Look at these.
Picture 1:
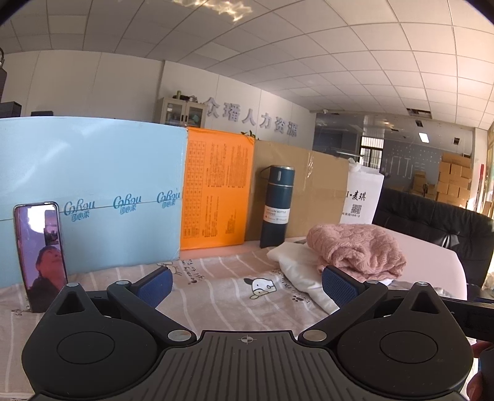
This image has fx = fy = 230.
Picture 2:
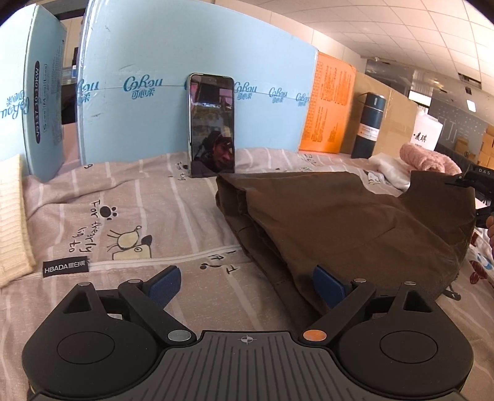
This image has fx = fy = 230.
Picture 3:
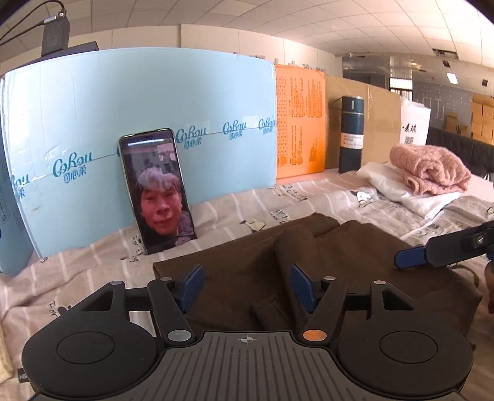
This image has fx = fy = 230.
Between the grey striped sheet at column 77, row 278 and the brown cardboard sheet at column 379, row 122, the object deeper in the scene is the brown cardboard sheet.
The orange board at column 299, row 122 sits 2 ft from the camera.
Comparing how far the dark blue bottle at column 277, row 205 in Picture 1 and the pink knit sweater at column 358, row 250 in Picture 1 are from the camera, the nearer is the pink knit sweater.
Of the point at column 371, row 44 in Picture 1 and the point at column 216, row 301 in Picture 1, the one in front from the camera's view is the point at column 216, row 301 in Picture 1.
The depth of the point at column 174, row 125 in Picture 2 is 1 ft.
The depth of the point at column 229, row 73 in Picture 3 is 1 ft.
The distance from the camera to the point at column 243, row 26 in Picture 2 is 1 ft.
